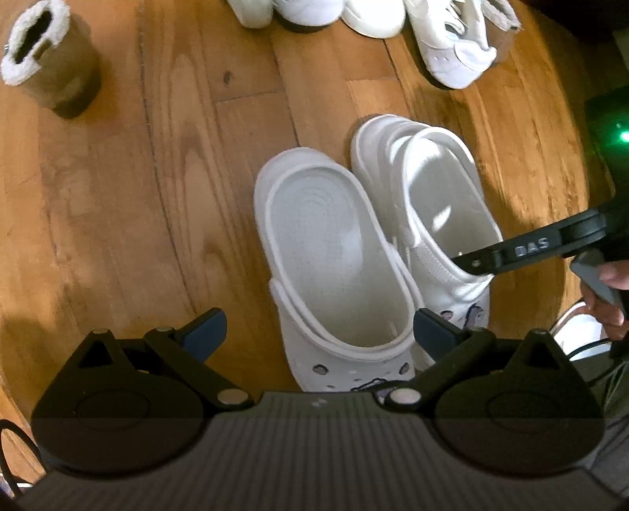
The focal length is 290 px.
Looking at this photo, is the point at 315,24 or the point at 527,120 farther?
the point at 527,120

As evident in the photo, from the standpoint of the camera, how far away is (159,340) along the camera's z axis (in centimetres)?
8.5

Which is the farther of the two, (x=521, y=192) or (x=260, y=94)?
(x=521, y=192)

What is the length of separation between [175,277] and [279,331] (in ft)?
0.362

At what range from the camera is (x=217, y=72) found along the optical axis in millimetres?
235

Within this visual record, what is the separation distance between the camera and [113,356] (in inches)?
2.70

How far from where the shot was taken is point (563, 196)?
0.400 m

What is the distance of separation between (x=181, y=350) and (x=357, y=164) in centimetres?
23.4

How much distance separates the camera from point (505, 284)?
365 millimetres

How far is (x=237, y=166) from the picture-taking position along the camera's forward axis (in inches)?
9.88

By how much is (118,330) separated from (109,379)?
0.725 ft

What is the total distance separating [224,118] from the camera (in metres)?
0.242

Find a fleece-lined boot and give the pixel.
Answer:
(47, 59)

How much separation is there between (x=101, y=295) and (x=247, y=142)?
0.655 feet

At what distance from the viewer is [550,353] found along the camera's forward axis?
67 millimetres

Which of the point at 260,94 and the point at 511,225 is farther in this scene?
the point at 511,225

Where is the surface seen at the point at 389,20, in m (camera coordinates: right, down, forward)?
(0.078, -0.259, 0.243)

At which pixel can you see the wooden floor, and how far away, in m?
[138,197], 0.226 m

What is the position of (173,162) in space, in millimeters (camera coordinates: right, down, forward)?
(-131, -83, 233)
